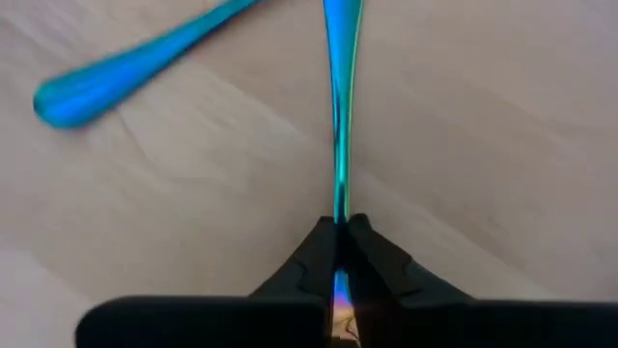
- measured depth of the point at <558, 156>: 98 millimetres
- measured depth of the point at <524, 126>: 98 millimetres
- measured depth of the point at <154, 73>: 99 millimetres
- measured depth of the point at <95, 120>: 100 millimetres
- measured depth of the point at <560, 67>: 97 millimetres
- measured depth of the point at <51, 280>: 100 millimetres
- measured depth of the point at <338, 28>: 99 millimetres
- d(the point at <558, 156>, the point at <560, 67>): 28 millimetres
